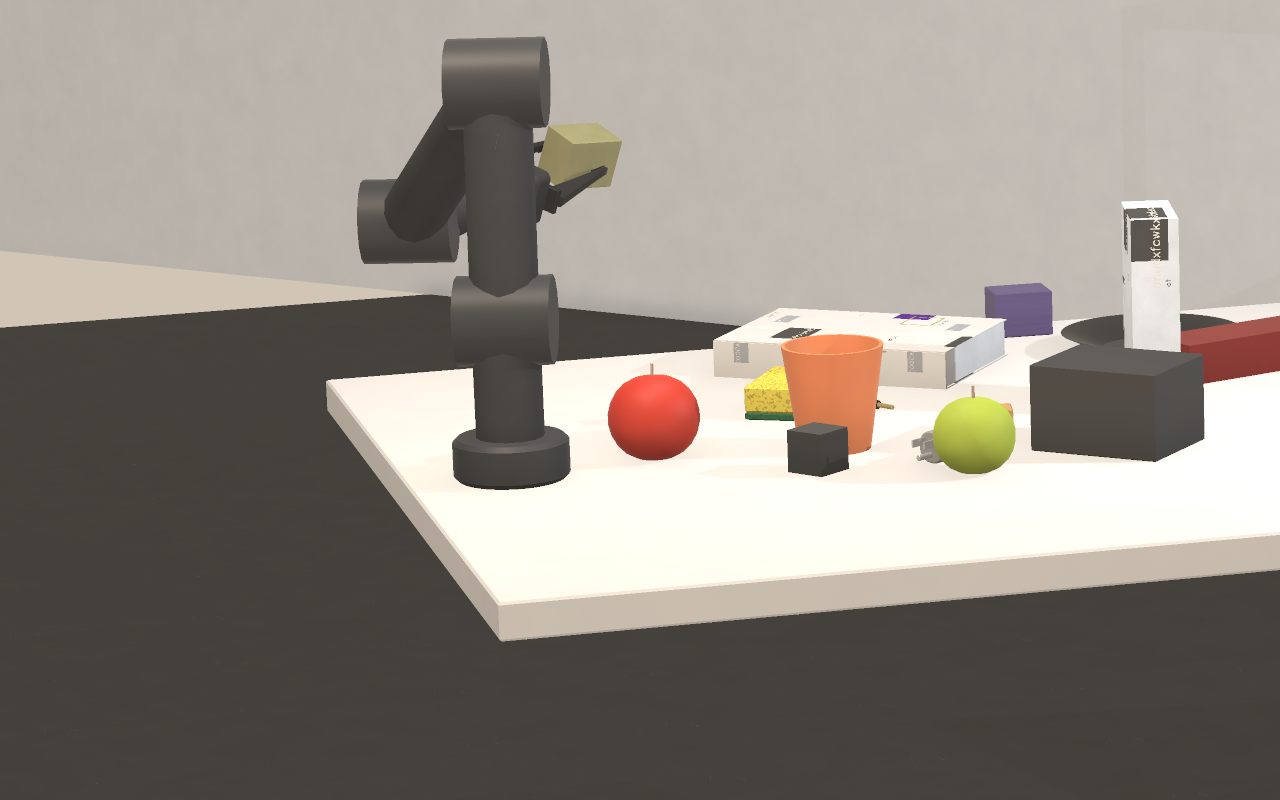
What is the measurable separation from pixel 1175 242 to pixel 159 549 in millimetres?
3150

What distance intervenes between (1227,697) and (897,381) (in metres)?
1.87

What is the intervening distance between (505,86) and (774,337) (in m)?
0.54

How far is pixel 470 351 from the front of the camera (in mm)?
4084

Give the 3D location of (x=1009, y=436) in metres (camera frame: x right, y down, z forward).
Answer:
(0.296, 0.029, 4.061)

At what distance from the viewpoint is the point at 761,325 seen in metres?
4.55

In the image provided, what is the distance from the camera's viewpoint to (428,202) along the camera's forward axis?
427.0 centimetres

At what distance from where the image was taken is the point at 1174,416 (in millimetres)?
4120

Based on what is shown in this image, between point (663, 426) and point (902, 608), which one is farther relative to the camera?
point (902, 608)

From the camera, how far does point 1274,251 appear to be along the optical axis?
7.93 m

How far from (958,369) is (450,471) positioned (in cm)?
51.8

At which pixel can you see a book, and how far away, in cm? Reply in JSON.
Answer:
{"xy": [904, 337], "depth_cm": 446.7}

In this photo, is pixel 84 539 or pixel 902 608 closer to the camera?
pixel 902 608

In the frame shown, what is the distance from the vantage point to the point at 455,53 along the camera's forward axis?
4054mm

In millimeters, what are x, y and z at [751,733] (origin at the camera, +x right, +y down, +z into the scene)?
(134, 402, 6108)

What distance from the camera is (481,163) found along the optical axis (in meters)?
4.07

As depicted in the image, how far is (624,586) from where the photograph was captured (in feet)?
12.35

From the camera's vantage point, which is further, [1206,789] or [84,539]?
[84,539]
